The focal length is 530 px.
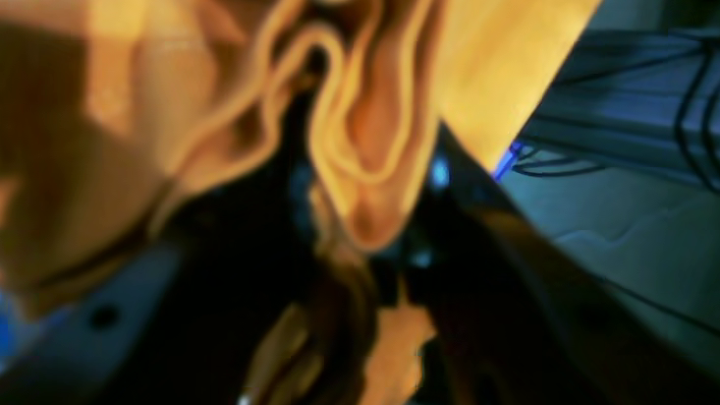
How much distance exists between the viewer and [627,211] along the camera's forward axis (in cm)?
131.6

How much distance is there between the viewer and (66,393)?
0.06m

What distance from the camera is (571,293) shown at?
7.0 centimetres

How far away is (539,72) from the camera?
0.649 feet

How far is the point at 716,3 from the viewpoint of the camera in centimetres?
112.3

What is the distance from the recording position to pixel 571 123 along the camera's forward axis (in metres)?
0.29

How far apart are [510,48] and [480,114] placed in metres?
0.03

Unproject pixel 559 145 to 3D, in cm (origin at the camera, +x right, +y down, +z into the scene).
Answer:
(12.1, -3.5, 32.1)

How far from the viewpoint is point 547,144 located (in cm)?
32.9

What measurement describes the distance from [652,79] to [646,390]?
0.766 feet

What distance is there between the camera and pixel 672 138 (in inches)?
9.36

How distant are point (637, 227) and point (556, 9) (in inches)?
51.95

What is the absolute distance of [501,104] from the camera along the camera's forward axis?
0.20m

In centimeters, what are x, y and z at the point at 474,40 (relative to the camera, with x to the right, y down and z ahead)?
(4.1, -5.7, 18.4)

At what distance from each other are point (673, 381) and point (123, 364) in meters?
0.06

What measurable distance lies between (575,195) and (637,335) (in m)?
1.26

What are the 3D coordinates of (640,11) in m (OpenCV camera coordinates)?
(0.619, -0.421, 1.129)

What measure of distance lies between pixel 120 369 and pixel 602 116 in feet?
0.86
